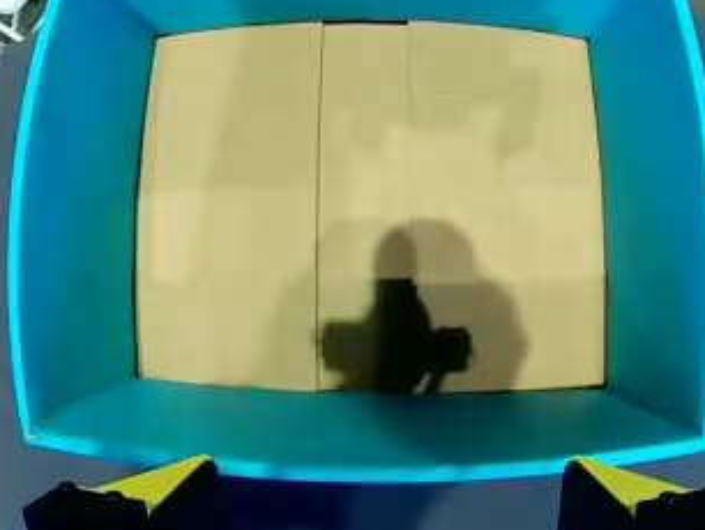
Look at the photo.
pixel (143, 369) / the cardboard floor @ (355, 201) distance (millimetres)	208
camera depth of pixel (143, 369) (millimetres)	351
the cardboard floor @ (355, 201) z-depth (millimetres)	342
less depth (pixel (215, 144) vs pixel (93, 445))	pixel (93, 445)
